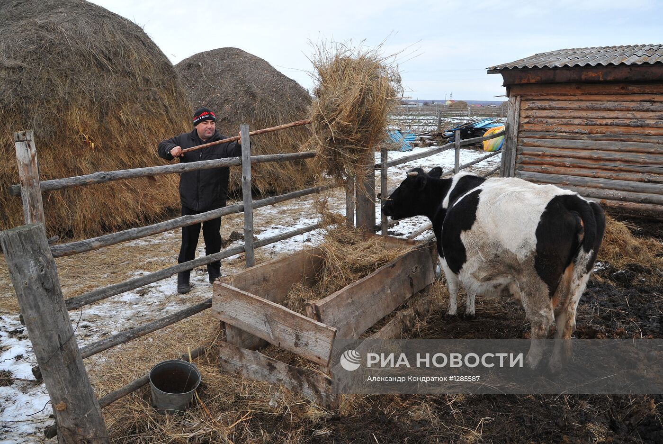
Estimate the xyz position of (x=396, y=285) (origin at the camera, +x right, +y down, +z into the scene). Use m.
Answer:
(0.55, 0.53, 3.70)

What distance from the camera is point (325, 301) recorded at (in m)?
2.89

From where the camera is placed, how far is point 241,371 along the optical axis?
10.7 feet

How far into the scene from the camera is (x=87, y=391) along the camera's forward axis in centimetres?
240

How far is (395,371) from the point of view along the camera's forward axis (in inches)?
130

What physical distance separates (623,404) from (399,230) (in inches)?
175

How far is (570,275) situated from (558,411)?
94cm

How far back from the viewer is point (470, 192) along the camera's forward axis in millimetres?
3750

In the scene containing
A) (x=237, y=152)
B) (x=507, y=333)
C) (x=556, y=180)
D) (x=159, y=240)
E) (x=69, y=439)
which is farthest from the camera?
(x=556, y=180)

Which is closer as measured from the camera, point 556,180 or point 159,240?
point 159,240

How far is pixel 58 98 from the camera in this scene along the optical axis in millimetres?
7129

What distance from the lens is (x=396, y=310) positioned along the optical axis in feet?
12.7

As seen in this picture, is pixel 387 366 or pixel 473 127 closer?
pixel 387 366

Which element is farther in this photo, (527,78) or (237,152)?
(527,78)

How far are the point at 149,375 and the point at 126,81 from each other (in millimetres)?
6771

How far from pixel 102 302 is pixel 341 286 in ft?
9.60

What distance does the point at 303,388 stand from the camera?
9.62 ft

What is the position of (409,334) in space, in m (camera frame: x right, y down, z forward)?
(0.68, 0.97, 3.78)

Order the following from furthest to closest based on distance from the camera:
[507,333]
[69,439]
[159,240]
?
[159,240], [507,333], [69,439]

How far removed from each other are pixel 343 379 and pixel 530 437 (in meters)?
1.19

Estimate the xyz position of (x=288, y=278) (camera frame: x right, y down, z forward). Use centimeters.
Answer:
(-38, 50, 386)

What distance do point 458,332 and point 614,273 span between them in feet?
8.97

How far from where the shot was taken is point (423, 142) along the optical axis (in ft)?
65.5
